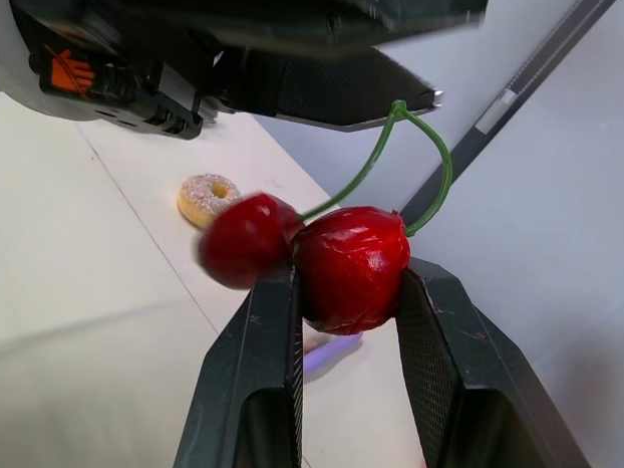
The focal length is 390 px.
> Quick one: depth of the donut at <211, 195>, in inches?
~18.0 inches
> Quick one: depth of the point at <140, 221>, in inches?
~16.1 inches
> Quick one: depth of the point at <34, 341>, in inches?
~10.4 inches
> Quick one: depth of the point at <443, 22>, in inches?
~2.5 inches
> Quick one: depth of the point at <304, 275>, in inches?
~3.4 inches
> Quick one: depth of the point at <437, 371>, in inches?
~2.5 inches
